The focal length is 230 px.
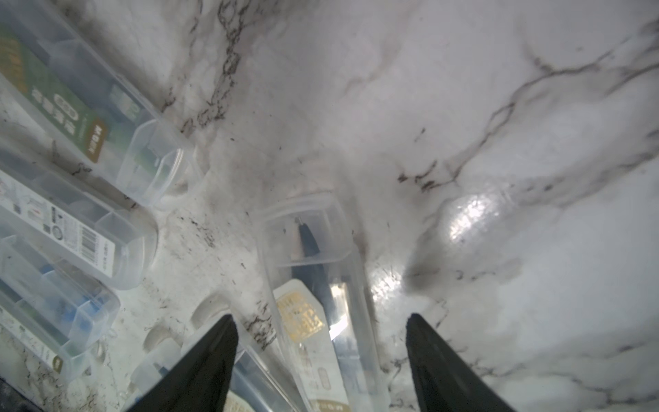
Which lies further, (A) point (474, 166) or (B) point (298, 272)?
(B) point (298, 272)

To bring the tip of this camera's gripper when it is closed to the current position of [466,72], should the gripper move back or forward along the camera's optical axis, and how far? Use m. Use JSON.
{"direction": "back", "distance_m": 0.020}

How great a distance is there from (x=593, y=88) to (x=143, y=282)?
225 mm

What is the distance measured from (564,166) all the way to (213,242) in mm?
150

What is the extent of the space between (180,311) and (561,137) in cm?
20.0

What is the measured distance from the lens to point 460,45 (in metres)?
0.074

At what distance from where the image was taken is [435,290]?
99 millimetres

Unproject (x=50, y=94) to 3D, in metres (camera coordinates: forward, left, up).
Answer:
(0.104, 0.123, 0.045)

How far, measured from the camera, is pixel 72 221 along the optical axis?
0.125 m

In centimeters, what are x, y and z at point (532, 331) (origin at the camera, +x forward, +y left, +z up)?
(9.3, -8.6, -4.9)

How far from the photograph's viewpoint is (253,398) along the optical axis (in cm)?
13.5

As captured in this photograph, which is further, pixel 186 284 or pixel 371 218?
pixel 186 284

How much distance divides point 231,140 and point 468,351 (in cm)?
13.8

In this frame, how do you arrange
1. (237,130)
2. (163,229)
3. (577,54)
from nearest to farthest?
(577,54), (237,130), (163,229)

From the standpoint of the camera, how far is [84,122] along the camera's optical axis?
10.4cm

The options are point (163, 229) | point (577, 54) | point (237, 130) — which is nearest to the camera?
point (577, 54)

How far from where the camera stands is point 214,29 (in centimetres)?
9.3

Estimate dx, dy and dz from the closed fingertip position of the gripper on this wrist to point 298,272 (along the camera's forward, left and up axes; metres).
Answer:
(0.019, 0.013, 0.018)

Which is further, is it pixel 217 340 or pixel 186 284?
pixel 186 284

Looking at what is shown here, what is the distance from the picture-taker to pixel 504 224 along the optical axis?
0.085m

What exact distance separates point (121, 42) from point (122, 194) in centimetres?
7.3

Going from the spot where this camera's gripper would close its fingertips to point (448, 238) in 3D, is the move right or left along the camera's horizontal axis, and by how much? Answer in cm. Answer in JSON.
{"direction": "right", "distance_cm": 4.9}

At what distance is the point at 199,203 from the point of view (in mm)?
119

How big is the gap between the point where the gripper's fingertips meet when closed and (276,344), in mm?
54

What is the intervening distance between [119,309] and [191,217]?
0.345ft

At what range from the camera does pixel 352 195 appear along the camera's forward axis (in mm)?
96

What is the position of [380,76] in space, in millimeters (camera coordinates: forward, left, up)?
(82, -21, 41)
